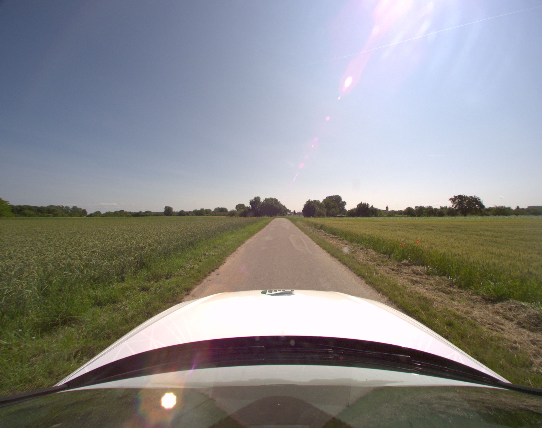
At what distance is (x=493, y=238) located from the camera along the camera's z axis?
959 centimetres

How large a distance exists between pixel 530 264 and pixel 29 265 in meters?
9.26

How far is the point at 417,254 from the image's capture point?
18.6ft

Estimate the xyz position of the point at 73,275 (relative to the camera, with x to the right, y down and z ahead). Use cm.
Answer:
(-384, 118, 386)

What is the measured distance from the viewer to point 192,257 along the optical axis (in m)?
6.60

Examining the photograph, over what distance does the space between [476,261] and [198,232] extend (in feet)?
33.1

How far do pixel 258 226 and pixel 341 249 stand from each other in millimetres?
15185

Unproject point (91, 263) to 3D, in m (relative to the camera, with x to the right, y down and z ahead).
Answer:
(-4.04, 1.11, 4.48)

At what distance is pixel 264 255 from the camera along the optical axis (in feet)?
24.8

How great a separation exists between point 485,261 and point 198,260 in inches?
277

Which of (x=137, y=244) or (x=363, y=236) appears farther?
(x=363, y=236)

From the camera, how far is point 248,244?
10478mm

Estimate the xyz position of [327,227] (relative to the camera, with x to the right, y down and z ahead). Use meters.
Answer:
(4.10, 1.13, 15.78)

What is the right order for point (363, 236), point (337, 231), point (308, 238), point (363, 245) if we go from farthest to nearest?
1. point (337, 231)
2. point (308, 238)
3. point (363, 236)
4. point (363, 245)

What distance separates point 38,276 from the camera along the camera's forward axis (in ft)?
10.7

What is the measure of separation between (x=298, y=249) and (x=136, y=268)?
19.4 feet

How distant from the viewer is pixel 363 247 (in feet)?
26.9

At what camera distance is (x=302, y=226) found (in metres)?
21.4

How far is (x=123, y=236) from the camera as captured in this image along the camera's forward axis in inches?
325

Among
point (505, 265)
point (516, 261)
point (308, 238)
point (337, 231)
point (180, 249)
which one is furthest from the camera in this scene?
point (337, 231)

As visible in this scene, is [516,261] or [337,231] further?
[337,231]

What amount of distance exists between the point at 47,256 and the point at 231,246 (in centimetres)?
539

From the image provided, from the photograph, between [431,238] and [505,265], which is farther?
[431,238]
